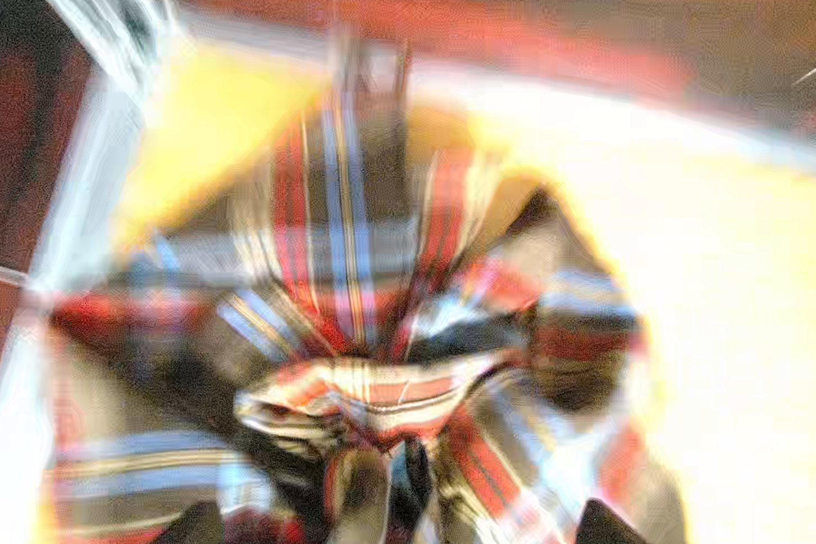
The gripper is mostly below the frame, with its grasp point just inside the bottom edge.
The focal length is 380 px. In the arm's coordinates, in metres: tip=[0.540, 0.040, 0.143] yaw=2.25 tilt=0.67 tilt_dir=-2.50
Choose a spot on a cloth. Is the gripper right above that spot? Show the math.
Cloth: at (383, 391)
Where the gripper would land: (372, 456)
Gap right in the image ≈ 0.005 m
Gap up in the image ≈ 0.028 m
Image right, in the arm's axes = (cos(yaw), sin(yaw)) = (cos(2.25), sin(2.25)) = (-0.628, 0.778)
Image up, in the arm's axes = (-sin(yaw), cos(yaw)) = (-0.778, -0.628)
Move = gap right × image right + gap up × image up = 0.005 × (-0.628, 0.778) + 0.028 × (-0.778, -0.628) = (-0.025, -0.014) m
Goal = tip + move = (0.540, 0.040) + (-0.025, -0.014) = (0.515, 0.026) m
Distance to move = √((-0.025)² + (-0.014)²) = 0.029 m
Lined up (within 0.02 m)? 0.029 ≥ 0.02, so no
